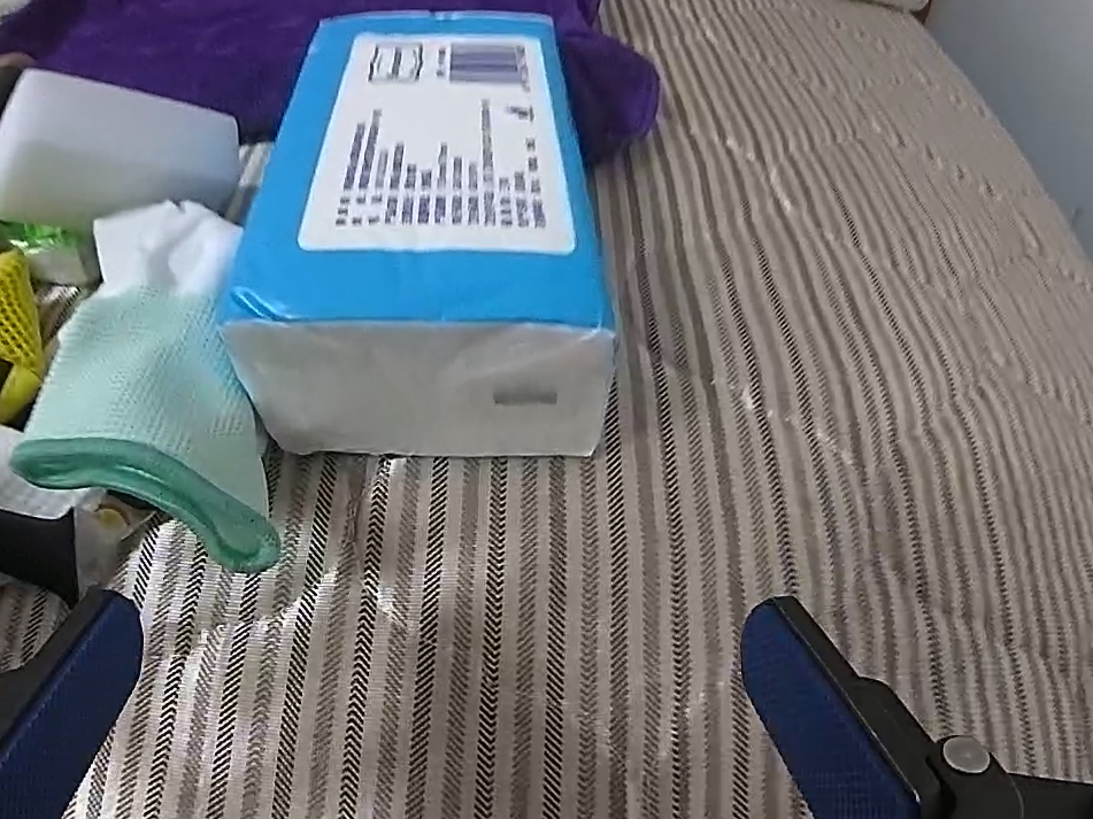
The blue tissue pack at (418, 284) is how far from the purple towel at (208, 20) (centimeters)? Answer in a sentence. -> The 3D distance between the purple towel at (208, 20) and the blue tissue pack at (418, 284) comes to 31.8 cm.
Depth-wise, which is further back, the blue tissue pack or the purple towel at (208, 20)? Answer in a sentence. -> Measured from the camera, the farther of the blue tissue pack and the purple towel at (208, 20) is the purple towel.
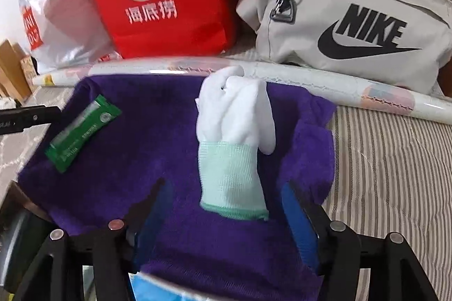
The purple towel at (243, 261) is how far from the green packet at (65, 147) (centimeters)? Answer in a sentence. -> The 3D distance between the green packet at (65, 147) and the purple towel at (243, 261) comes to 25.9 cm.
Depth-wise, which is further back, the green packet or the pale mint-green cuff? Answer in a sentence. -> Measured from the camera, the farther of the green packet and the pale mint-green cuff is the green packet.
